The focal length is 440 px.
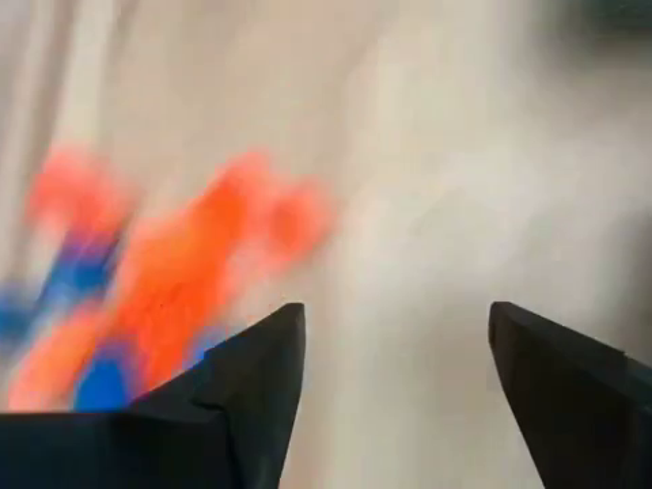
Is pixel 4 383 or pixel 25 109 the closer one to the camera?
pixel 4 383

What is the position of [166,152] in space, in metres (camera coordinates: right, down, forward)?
(-0.109, -0.063, 0.313)

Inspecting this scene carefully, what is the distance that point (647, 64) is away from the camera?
22.6 centimetres

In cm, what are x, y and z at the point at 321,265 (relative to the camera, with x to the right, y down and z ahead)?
(-0.2, 1.3, 26.6)

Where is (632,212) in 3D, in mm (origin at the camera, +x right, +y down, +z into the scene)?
(160, -17, 218)

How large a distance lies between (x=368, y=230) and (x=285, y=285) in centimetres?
6.1

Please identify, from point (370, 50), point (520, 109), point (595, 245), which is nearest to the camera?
point (595, 245)

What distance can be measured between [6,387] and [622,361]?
14.99 inches

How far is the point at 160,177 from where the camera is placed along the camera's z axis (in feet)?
1.023

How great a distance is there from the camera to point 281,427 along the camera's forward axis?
0.088m

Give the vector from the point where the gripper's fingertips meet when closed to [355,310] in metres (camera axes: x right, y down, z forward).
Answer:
(-0.002, 0.019, 0.148)

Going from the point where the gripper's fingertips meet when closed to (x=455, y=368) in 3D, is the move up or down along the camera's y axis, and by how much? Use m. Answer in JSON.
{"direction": "down", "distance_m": 0.048}

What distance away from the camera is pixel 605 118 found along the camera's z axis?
22.9cm

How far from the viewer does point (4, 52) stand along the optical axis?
378 mm

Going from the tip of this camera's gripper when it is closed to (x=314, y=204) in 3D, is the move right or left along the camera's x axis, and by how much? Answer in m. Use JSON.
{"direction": "left", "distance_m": 0.026}

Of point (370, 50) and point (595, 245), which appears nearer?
point (595, 245)

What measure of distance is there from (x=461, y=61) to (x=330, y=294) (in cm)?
16.0

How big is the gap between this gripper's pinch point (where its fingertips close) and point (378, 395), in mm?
151

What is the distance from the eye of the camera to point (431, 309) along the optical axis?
0.795 ft

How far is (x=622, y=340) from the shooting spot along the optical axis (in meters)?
0.210

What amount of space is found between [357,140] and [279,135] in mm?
53

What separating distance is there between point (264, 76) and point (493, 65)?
148mm

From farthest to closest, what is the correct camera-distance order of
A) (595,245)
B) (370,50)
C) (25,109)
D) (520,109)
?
1. (25,109)
2. (370,50)
3. (520,109)
4. (595,245)

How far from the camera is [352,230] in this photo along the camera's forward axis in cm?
26.4

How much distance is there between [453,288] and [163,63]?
258mm

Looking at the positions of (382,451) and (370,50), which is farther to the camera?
(370,50)

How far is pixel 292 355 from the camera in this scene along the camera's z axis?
9.3 centimetres
